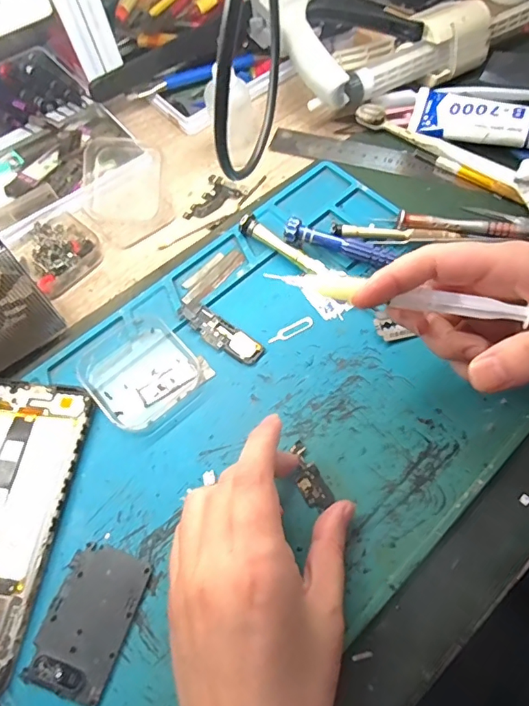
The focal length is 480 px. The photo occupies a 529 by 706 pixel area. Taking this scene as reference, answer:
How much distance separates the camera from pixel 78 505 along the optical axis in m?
0.286

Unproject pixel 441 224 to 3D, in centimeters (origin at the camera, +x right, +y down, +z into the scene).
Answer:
(12.9, -9.3, 33.9)

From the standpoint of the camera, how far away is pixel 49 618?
0.850 feet

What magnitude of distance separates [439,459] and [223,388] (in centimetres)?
13.9

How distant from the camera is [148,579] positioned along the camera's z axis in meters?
0.265

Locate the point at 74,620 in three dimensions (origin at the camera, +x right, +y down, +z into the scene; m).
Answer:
(-0.098, 0.138, 0.258)

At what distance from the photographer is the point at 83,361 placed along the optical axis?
1.063 feet

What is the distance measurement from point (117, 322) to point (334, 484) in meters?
0.182

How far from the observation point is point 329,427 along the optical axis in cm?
29.5

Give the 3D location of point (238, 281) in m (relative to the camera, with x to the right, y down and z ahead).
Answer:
(-0.018, -0.052, 0.348)

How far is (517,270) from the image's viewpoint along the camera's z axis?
0.730ft

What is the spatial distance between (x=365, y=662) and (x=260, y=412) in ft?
0.469

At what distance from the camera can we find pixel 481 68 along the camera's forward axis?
0.430m

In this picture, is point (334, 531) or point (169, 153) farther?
point (169, 153)

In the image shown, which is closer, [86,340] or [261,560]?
[261,560]

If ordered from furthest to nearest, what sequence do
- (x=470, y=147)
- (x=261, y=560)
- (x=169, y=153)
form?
(x=169, y=153)
(x=470, y=147)
(x=261, y=560)

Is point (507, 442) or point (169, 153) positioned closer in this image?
point (507, 442)

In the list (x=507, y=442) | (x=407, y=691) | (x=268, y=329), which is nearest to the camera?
(x=407, y=691)

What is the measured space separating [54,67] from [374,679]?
0.545 m

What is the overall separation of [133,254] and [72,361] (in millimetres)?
98

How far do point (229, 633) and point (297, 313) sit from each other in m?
0.198

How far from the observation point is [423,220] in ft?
1.120

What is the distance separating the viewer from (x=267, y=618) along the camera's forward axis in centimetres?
19.6
